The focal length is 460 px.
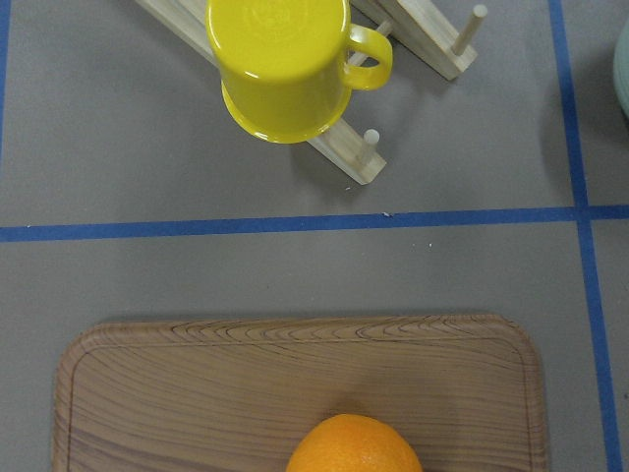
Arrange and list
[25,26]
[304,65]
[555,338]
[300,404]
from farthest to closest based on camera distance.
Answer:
[25,26], [555,338], [300,404], [304,65]

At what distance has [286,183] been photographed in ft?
1.025

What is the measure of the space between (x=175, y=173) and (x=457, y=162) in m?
0.194

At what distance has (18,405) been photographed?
0.946ft

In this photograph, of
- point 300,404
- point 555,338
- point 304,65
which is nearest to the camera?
point 304,65

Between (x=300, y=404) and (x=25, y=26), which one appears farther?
(x=25, y=26)

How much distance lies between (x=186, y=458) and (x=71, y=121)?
0.235m

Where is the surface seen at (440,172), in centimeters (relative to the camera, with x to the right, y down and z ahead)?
(8.7, -4.5, 31.5)

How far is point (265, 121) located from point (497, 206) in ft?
0.558

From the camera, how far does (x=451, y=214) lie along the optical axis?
1.022 feet

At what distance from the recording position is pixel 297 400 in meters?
0.278

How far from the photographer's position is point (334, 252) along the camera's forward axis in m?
0.306

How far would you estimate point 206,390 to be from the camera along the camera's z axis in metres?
0.277

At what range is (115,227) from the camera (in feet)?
1.001

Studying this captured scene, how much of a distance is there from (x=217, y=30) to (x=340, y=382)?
205 millimetres

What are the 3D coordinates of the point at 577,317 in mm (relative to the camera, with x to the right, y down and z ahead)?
(174, 53, 302)

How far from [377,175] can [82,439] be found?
0.816 feet

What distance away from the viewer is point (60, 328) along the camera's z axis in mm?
295

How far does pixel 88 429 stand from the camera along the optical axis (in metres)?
0.273

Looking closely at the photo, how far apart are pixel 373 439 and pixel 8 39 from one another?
0.358m

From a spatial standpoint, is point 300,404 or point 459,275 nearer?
point 300,404

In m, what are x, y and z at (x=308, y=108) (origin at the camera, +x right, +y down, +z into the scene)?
(-0.003, -0.067, 0.235)

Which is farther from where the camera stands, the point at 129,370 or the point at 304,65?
the point at 129,370
